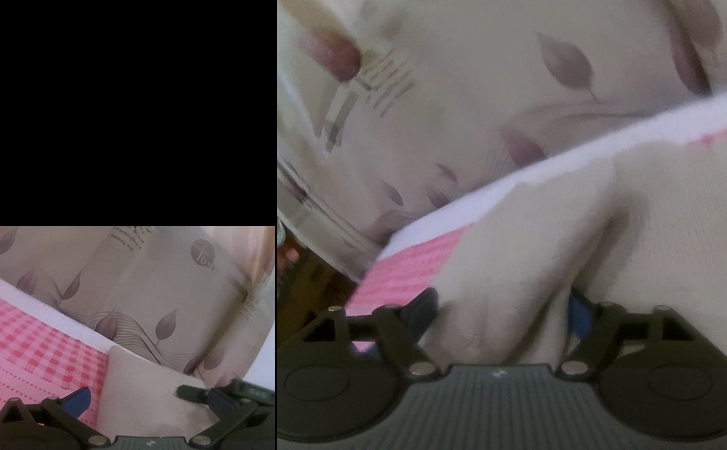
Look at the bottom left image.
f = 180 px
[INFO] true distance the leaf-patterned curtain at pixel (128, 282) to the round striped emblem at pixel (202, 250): 223 millimeters.
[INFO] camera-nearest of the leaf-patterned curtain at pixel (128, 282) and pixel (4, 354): Pixel (4, 354).
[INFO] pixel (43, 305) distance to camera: 382 millimeters.
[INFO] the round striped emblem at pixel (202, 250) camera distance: 420 millimeters.
